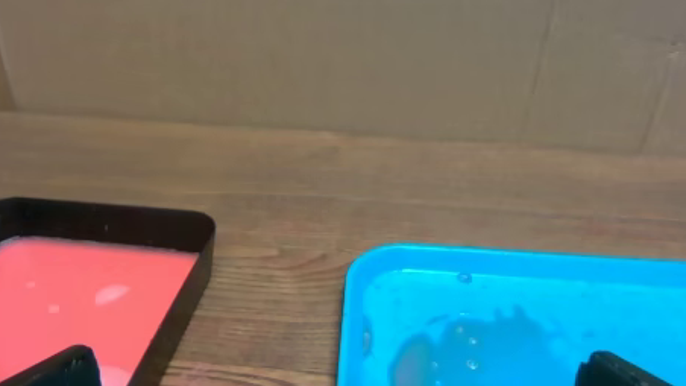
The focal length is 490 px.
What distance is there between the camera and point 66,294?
0.34 metres

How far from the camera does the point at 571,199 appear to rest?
49.4cm

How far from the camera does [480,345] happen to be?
318mm

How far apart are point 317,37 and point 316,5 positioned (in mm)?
35

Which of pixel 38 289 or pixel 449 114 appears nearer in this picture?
pixel 38 289

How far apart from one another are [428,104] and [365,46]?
0.10m

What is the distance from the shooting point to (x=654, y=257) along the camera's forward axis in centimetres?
41.5

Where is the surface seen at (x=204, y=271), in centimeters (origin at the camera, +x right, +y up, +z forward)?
(-9.7, -5.5, 34.3)

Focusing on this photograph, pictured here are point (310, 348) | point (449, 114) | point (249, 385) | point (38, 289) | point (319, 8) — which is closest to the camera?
point (249, 385)

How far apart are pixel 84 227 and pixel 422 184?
0.31 meters

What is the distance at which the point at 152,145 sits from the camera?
1.853ft

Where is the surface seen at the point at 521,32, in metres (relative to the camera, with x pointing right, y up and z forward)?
(0.200, 0.179, 0.553)

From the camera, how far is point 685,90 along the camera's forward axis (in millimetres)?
565

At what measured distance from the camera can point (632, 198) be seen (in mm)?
501

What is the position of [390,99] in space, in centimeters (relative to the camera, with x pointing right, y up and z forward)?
(5.8, 11.3, 60.2)

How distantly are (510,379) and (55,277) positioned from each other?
1.046 ft

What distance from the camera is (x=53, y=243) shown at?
0.38 m

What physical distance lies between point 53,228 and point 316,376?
0.24m

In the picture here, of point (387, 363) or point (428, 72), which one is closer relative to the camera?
point (387, 363)

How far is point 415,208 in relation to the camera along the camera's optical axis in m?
0.47

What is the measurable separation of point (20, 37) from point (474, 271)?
61.0cm

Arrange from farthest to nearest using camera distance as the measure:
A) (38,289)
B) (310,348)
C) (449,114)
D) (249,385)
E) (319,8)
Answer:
(449,114) > (319,8) > (38,289) > (310,348) > (249,385)

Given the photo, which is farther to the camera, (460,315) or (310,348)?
(460,315)
